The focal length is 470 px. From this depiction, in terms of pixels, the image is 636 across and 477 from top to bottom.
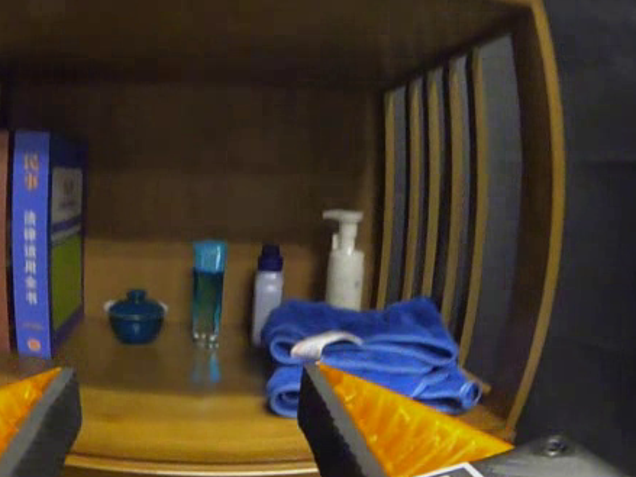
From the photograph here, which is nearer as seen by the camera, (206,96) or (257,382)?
(257,382)

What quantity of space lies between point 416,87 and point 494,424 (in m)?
0.43

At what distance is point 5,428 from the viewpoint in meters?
0.09

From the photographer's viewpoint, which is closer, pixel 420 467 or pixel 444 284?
pixel 420 467

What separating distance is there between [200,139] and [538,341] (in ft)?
1.58

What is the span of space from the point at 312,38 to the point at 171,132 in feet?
0.86

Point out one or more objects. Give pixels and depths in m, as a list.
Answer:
- pump bottle [345, 260]: 0.563 m
- tall blue bottle [209, 292]: 0.523 m
- small blue lidded bowl [135, 319]: 0.485 m
- folded blue towel [371, 354]: 0.383 m
- small white bottle [268, 292]: 0.530 m

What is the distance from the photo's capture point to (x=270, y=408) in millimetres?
387

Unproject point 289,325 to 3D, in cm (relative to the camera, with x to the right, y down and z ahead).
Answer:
(-2.3, 8.7, 41.2)

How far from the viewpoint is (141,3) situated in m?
0.31

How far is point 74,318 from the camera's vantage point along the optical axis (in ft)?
1.71

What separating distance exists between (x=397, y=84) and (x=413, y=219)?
21.2cm

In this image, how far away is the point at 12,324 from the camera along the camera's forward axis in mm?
415

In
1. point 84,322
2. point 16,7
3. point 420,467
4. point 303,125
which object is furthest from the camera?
point 303,125

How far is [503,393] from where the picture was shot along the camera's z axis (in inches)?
14.21

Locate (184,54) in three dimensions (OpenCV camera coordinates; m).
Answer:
(-0.135, -0.225, 0.456)

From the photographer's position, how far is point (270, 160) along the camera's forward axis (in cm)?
62.2

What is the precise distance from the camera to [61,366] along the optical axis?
409mm
